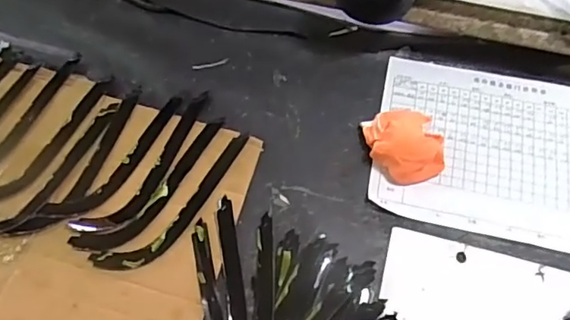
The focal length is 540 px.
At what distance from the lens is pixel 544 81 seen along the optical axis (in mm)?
685

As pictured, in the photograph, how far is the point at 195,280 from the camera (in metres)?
0.556

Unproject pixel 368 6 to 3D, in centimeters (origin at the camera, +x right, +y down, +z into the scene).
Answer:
(9.9, -18.2, 63.9)

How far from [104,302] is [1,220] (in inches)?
6.11

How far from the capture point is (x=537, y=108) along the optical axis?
2.183 feet

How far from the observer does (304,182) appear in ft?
2.014

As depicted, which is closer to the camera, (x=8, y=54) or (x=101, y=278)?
(x=101, y=278)

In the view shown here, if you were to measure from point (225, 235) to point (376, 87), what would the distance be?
0.262 m

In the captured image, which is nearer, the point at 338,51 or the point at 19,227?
the point at 19,227

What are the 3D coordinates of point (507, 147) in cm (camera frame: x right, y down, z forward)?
(26.3, -1.5, 64.3)

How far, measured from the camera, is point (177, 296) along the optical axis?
54.8cm

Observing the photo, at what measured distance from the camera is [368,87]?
0.670 m

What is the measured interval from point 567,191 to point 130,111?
51.3cm

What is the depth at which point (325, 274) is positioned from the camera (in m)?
0.532

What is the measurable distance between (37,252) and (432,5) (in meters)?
0.533

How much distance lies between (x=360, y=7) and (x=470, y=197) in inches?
9.98

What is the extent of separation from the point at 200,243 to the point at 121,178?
0.123 metres

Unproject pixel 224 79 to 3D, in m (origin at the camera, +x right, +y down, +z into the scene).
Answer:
(-0.076, -0.101, 0.668)

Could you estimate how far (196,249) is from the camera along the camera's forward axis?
56.9 cm

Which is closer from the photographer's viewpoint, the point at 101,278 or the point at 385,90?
the point at 101,278

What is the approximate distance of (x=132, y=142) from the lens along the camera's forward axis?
24.74 inches
